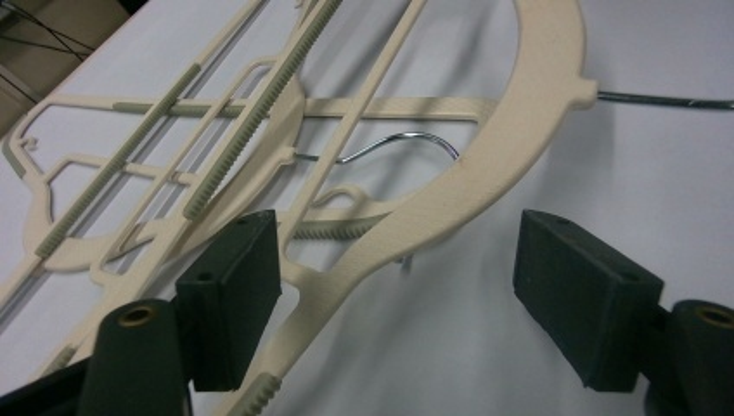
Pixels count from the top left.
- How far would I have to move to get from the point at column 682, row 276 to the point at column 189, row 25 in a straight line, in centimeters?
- Looks like 38 cm.
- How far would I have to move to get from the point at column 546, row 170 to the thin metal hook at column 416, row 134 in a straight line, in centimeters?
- Looks like 5 cm.
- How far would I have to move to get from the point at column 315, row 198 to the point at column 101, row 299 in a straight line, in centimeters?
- Looks like 10 cm.
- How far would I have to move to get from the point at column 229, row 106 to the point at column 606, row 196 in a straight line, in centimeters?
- Looks like 20 cm.
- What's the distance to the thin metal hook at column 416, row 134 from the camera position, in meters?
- Approximately 0.16 m.
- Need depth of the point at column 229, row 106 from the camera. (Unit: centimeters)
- It's roughly 22 cm from the lens.
